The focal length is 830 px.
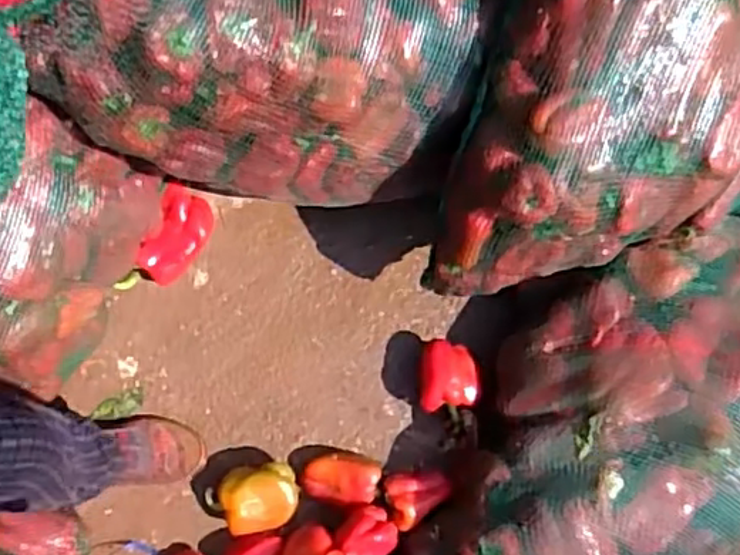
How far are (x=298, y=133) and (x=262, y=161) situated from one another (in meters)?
0.06

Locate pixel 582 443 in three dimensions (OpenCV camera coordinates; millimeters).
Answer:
(257, 201, 1016)

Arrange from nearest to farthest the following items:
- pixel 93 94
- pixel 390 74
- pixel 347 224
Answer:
pixel 93 94
pixel 390 74
pixel 347 224

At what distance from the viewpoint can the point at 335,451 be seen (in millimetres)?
1168

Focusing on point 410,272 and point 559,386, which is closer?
point 559,386

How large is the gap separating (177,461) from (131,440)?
0.241ft

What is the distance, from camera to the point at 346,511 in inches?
44.04

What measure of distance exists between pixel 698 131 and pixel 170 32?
56.7cm

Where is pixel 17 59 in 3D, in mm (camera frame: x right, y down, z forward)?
(-220, -136, 505)

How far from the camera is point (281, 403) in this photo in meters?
1.18

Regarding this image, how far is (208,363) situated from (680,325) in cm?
64.1

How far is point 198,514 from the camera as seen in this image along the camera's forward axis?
1152mm

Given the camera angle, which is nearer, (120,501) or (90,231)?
(90,231)

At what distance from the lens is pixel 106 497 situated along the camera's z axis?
116.0 centimetres

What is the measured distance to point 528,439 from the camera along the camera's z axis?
1.04m

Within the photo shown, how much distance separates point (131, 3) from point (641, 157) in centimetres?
56.1

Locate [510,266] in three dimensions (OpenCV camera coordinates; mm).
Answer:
(164, -13, 977)

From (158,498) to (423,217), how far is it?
554mm

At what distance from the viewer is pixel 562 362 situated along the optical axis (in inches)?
42.21

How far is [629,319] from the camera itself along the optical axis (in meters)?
1.05

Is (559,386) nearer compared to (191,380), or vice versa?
(559,386)

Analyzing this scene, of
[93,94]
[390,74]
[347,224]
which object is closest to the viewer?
[93,94]

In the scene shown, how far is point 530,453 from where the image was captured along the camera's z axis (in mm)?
1034
